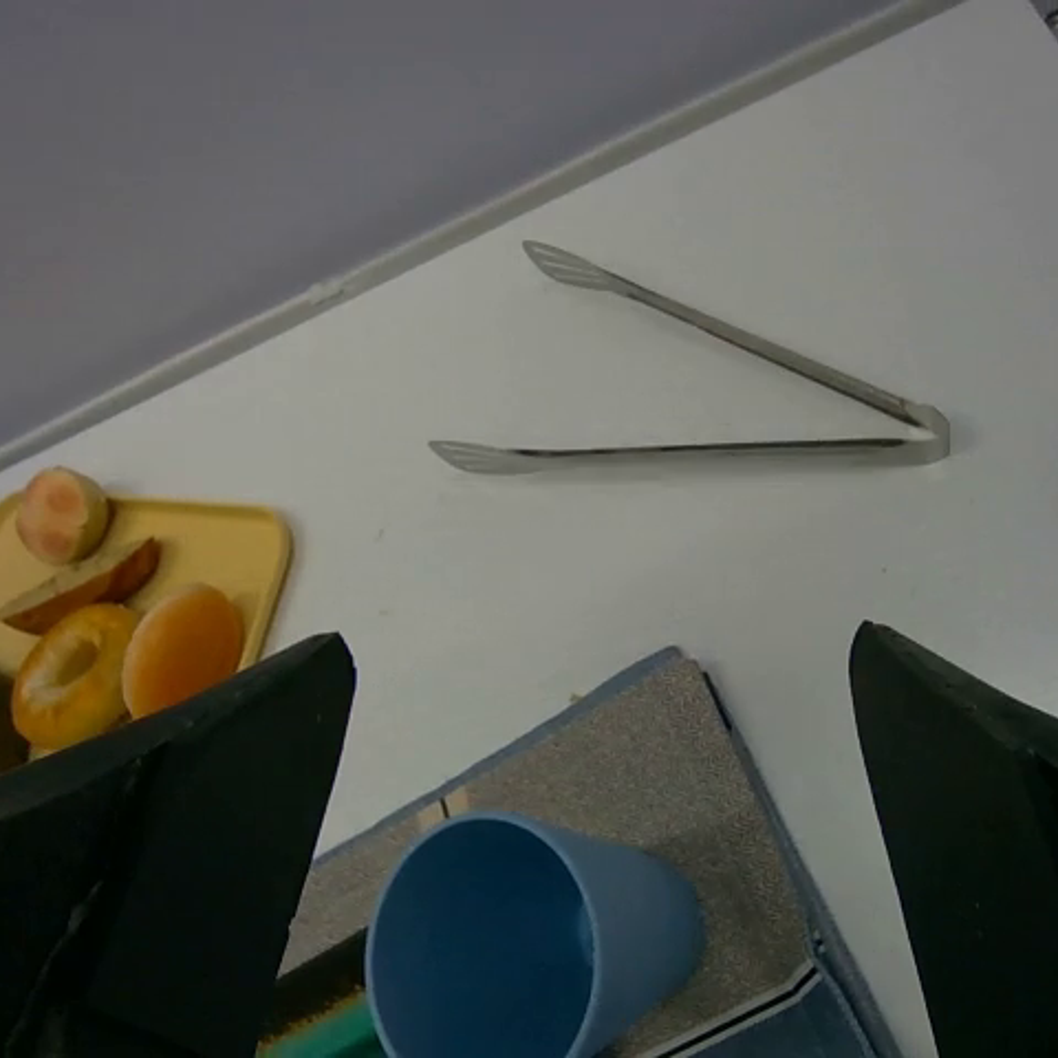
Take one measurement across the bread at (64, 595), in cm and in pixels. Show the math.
Physical span ≈ 10.1 cm
Edges: (2, 621), (159, 557)
Span in the image = √((159 − 2)² + (621 − 557)²) = 170 px
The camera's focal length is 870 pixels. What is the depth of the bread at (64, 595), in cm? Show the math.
Depth = focal length × physical span / span in the image = 870 × 10.1 / 170 = 51.7 cm
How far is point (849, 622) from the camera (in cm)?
39.2
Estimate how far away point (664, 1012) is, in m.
0.353
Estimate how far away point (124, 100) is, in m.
0.500
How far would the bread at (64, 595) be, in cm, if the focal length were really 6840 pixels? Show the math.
Depth = focal length × physical span / span in the image = 6840 × 10.1 / 170 = 406.4 cm
